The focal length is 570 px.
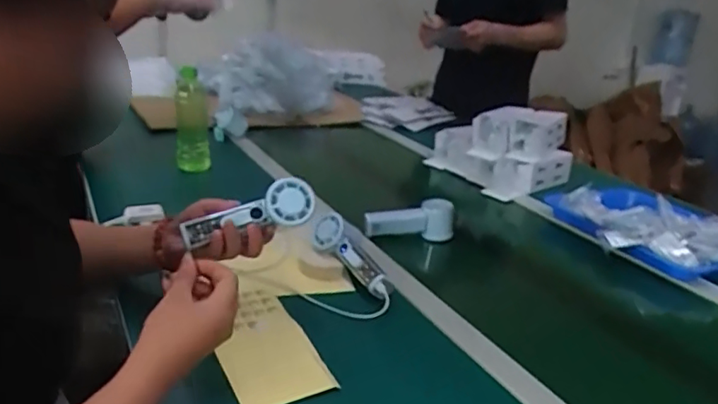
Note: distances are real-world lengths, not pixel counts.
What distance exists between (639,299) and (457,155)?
0.548 m

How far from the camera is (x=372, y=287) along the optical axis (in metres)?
0.743

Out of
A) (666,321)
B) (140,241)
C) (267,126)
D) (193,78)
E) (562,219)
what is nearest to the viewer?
(140,241)

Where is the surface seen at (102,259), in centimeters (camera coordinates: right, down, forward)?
(-34.9, 7.8, 77.3)

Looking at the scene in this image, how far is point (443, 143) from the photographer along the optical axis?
4.544 ft

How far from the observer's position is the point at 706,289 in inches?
35.76

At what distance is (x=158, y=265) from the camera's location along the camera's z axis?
72.0 cm

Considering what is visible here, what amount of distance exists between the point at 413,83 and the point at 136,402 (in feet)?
8.358

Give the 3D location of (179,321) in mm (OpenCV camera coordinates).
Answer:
(-154, 103, 489)

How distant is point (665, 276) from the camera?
2.980ft

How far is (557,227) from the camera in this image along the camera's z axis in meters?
1.123

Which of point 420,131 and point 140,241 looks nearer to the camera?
point 140,241

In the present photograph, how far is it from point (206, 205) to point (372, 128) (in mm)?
1064

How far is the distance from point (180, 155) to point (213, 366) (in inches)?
31.97

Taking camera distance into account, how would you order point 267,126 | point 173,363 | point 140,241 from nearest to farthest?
point 173,363
point 140,241
point 267,126

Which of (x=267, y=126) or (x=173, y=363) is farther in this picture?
(x=267, y=126)

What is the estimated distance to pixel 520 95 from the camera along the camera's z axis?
182.7 cm

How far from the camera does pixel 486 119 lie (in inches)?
50.78

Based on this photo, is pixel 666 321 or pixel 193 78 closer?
pixel 666 321

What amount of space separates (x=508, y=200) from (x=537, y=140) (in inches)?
6.64

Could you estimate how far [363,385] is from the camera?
2.198 ft

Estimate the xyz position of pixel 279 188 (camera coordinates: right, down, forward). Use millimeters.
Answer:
(-91, -15, 652)

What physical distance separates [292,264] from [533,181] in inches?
24.57
